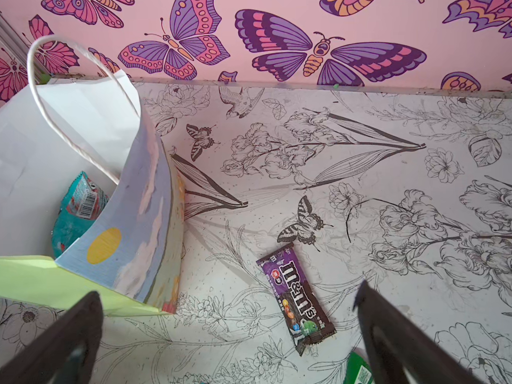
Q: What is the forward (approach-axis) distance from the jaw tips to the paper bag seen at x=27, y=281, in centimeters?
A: 8.4
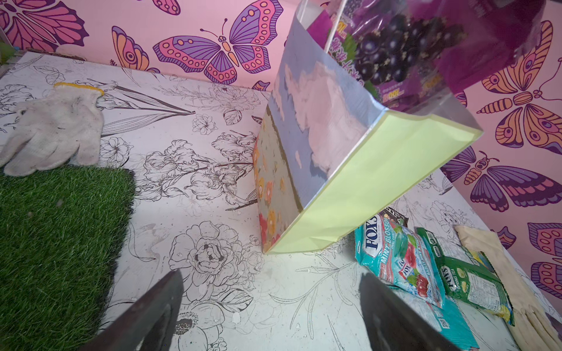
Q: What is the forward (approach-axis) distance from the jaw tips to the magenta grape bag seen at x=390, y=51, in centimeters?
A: 14.3
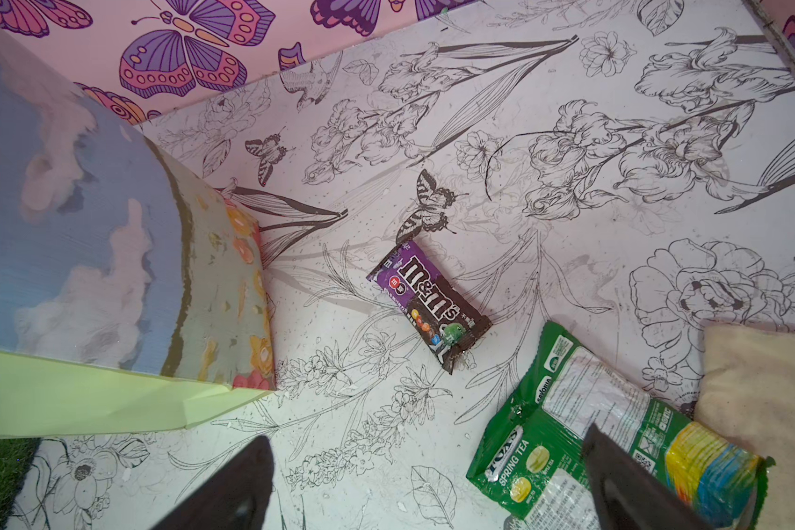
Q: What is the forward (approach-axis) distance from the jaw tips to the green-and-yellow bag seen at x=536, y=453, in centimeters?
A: 8.6
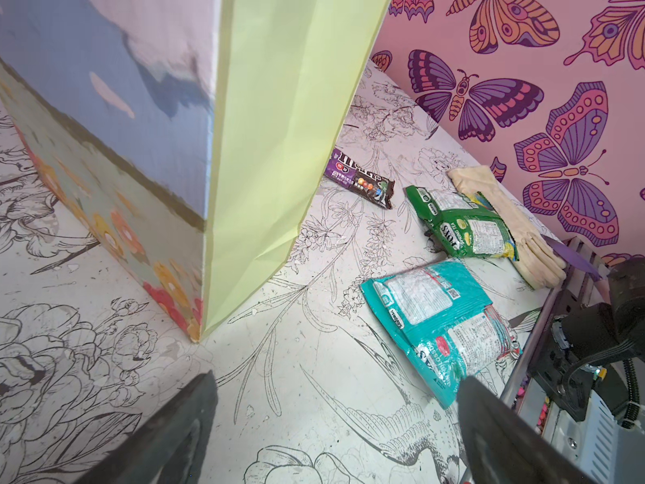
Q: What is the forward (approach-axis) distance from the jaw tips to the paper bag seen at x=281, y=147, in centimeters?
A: 7.2
